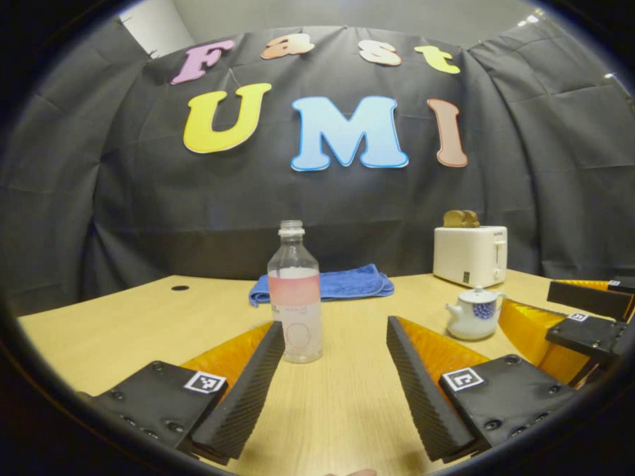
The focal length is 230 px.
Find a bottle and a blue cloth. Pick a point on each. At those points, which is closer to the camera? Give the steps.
Bottle: at (295, 295), depth ≈ 24.2 cm
Blue cloth: at (352, 284), depth ≈ 55.0 cm
Comparison: 24.2 < 55.0
Closer to the camera: bottle
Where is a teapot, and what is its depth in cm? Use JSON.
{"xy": [475, 311], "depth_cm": 25.1}
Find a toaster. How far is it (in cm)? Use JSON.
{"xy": [469, 249], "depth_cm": 51.0}
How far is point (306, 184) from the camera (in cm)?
67.8
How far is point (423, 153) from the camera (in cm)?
70.8
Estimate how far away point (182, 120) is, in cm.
65.5
